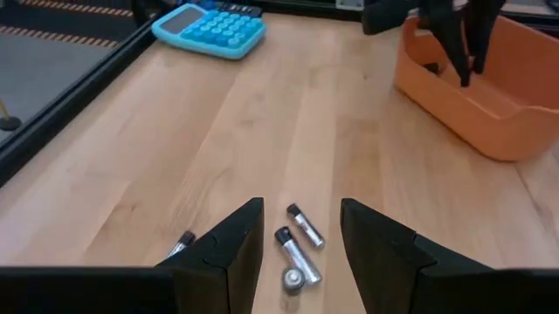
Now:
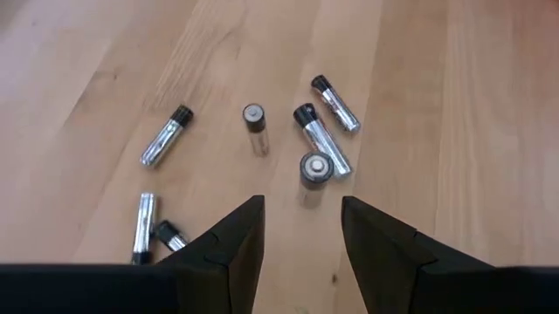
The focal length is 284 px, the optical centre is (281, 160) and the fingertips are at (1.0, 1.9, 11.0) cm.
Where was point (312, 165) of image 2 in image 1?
[290, 277]
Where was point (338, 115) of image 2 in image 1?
[308, 234]
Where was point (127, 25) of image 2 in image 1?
[144, 168]
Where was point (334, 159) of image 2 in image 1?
[307, 270]
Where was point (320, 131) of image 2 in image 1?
[295, 248]
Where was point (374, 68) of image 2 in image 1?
[332, 196]
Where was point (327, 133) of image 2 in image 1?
[300, 250]
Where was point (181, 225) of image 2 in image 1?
out of view
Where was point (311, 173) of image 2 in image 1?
[289, 283]
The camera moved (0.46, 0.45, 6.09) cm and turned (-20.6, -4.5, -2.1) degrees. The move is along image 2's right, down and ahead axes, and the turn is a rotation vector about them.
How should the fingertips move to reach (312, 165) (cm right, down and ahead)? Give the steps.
Same point in image 1: (290, 277)
Lens distortion: small
Without the rotation = (290, 277) rotated by (20.6, 4.5, 2.1) degrees = (309, 170)
Disparity in y = 170 − 165 = 5 px, too small to triangulate
Depth ≈ 11.7 cm
Right of the camera = (x − centre x) × depth / focal length = (312 − 281) × 11.7 / 284 = 1.3 cm
Down from the camera = (y − centre y) × depth / focal length = (165 − 160) × 11.7 / 284 = 0.2 cm
Offset = (right, down, depth) − fingertips = (1.3, 0.2, 11.7) − (1.0, 1.9, 11.0) = (0.3, -1.7, 0.7) cm
Would closing now pinch that exact spot? maybe
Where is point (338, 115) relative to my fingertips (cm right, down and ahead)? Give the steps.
Same point in image 1: (308, 234)
Lens distortion: small
Without the rotation = (308, 234) rotated by (20.6, 4.5, 2.1) degrees = (329, 132)
Disparity in y = 132 − 115 = 17 px
Pixels from centre = 132 − 160 = -28 px
Depth = (focal length × move down − pixels from centre × move ahead) / disparity = (284 × 0.45 − (-28) × 6.09) / 17 = (127.8 − (-170.52)) / 17 = 298.32 / 17 = 17.5 cm
Right of the camera = (x − centre x) × depth / focal length = (338 − 281) × 17.5 / 284 = 3.5 cm
Down from the camera = (y − centre y) × depth / focal length = (115 − 160) × 17.5 / 284 = -2.8 cm
Offset = (right, down, depth) − fingertips = (3.5, -2.8, 17.5) − (1.0, 1.9, 11.0) = (2.5, -4.7, 6.5) cm
Would closing now pinch that exact spot? no
